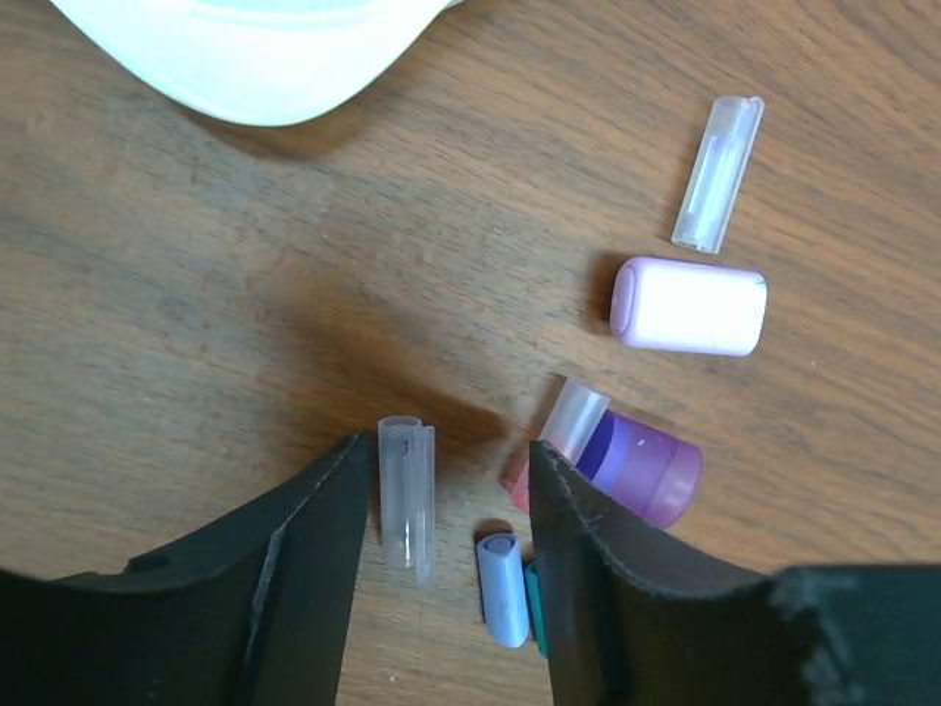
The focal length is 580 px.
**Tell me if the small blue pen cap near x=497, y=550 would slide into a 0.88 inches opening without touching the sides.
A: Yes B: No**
A

